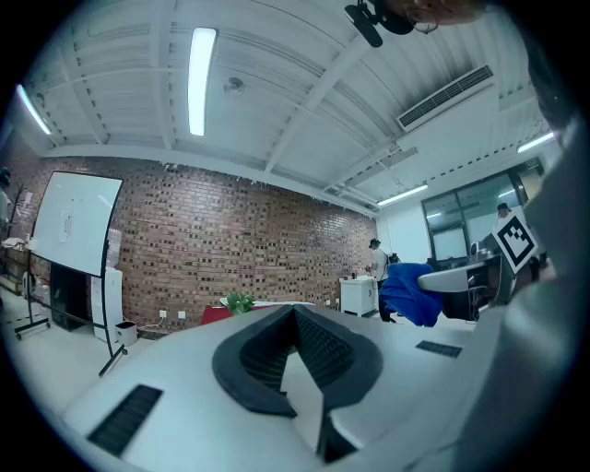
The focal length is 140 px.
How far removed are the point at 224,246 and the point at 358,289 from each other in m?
2.689

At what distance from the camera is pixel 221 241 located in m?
2.013

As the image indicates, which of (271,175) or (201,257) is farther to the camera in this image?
(271,175)

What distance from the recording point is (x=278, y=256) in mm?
2442

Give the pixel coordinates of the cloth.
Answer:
[412, 292]

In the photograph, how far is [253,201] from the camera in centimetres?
243.6

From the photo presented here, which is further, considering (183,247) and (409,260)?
(409,260)

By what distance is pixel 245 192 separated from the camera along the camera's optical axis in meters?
2.395

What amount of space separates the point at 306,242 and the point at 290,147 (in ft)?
6.168

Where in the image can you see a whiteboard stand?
[78, 249]

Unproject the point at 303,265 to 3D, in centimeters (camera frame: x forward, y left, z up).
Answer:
(266.1, -15.4, -61.9)

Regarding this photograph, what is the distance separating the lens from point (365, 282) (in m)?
2.747

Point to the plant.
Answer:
[240, 301]

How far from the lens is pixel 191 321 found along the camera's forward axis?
1523 mm

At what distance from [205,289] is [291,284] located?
4.675 ft

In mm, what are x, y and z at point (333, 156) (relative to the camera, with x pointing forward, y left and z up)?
(2577, -755, 1551)

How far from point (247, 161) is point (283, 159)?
74.4cm

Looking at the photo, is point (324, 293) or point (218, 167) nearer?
point (218, 167)

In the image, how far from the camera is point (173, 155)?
182.6cm

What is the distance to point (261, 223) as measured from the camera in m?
2.417
